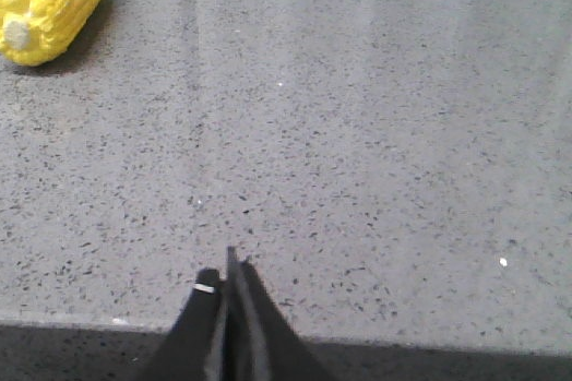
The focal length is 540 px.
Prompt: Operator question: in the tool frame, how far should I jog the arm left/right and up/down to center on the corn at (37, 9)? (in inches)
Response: Move the gripper 4.0 inches to the left and 1.8 inches up.

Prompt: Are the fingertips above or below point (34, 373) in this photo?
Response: The fingertips appear above point (34, 373) in the photo.

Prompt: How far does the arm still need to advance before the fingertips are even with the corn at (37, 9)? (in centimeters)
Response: Approximately 20.3 centimeters.

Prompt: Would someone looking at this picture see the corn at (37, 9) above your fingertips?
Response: Yes.

